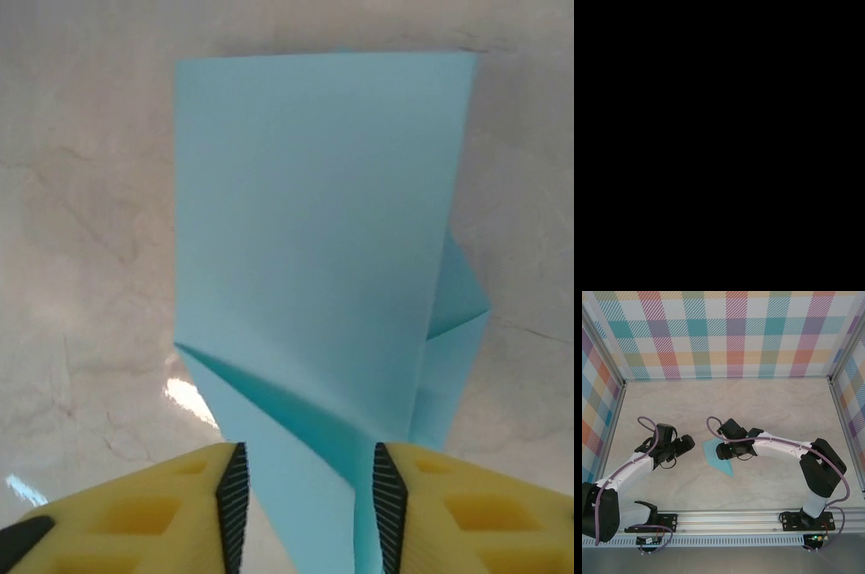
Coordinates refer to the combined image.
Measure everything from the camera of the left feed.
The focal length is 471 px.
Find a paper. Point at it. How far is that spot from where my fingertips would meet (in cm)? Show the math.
Where the fingertips would meet: pixel (310, 465), depth ≈ 9.3 cm
Paper: pixel (309, 239), depth ≈ 14.8 cm
Ahead = object depth - fingertip depth = 14.8 - 9.3 = 5.5 cm
Right of the fingertips ≈ 0.0 cm
Down from the fingertips ≈ -5.1 cm
Total distance = √(ahead² + right² + down²) = √(5.5² + 0.0² + (-5.1)²) = 7.5 cm
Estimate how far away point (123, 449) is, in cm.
18.4
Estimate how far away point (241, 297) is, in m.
0.161
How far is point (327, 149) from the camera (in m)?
0.142
